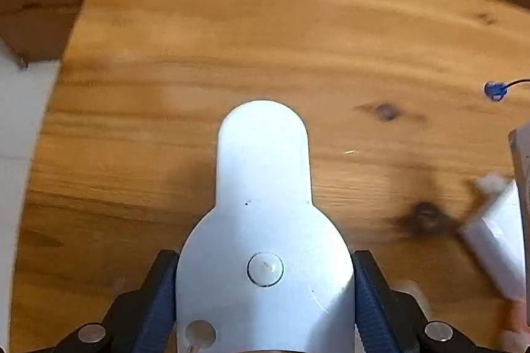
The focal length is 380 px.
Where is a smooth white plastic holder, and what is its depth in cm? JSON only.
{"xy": [266, 269], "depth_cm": 10.3}
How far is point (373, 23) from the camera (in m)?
0.248
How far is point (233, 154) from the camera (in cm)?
11.4
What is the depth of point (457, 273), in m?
0.192
